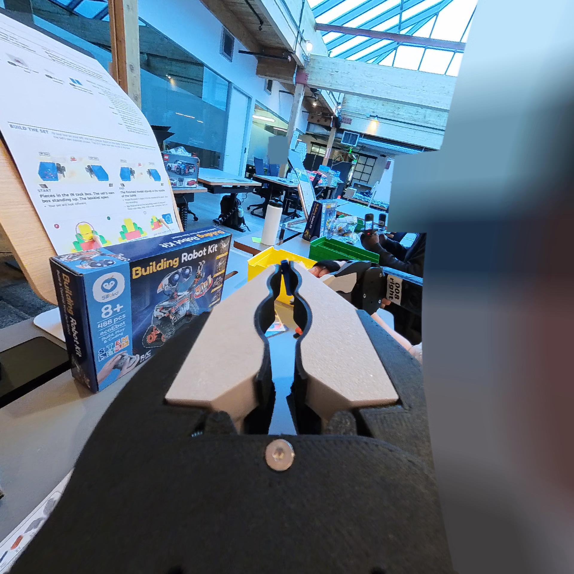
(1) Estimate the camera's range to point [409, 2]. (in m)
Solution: Close to 4.947 meters.
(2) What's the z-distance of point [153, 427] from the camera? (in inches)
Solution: It's about 2.3 inches away.
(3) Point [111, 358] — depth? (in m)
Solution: About 0.388 meters.
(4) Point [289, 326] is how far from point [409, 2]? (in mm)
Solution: approx 7738 millimeters
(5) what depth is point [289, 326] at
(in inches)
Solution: Depth: 26.7 inches.
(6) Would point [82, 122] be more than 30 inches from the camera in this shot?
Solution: no
